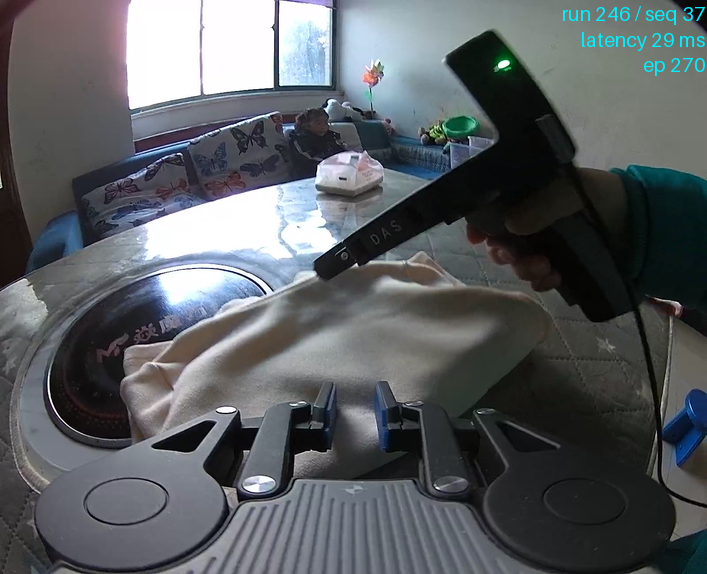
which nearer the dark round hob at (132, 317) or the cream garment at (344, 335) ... The cream garment.
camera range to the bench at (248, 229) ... 42 cm.
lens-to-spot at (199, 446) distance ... 7 cm.
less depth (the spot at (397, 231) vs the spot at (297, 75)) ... The spot at (397, 231).
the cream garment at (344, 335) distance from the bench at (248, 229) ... 29 cm.
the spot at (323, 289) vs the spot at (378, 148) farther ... The spot at (378, 148).
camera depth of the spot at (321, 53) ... 254 cm.
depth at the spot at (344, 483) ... 6 cm.
